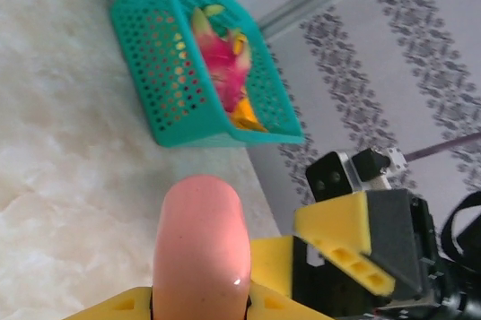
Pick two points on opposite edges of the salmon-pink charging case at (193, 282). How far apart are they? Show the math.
Physical size ≈ 2.0 cm
Opposite edges: (153, 282), (249, 282)
Size in the image = 249 − 153 = 96 px
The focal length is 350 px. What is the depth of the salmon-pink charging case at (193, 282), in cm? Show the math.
Distance = focal length × physical size ÷ size in the image = 350 × 2.0 ÷ 96 = 7.3 cm
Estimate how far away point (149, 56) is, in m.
0.405
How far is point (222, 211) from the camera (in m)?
0.076
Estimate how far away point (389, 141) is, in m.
0.631
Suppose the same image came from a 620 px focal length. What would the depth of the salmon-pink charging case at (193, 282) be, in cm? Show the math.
Distance = focal length × physical size ÷ size in the image = 620 × 2.0 ÷ 96 = 12.9 cm
